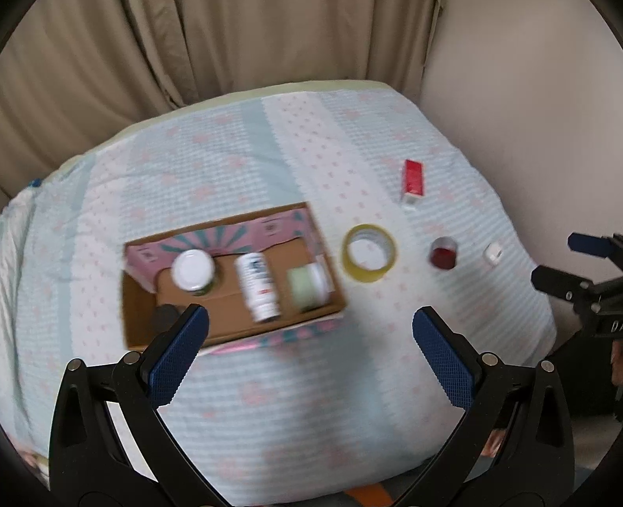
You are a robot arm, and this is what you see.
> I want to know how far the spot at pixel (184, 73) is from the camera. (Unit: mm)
544 millimeters
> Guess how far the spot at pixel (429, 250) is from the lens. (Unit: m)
0.408 meters
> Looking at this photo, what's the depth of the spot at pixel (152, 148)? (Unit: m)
0.506 meters
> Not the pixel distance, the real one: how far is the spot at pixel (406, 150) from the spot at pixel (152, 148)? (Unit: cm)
67.2 centimeters
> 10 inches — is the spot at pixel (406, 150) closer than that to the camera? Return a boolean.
false
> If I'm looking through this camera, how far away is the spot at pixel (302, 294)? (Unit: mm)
321 millimeters
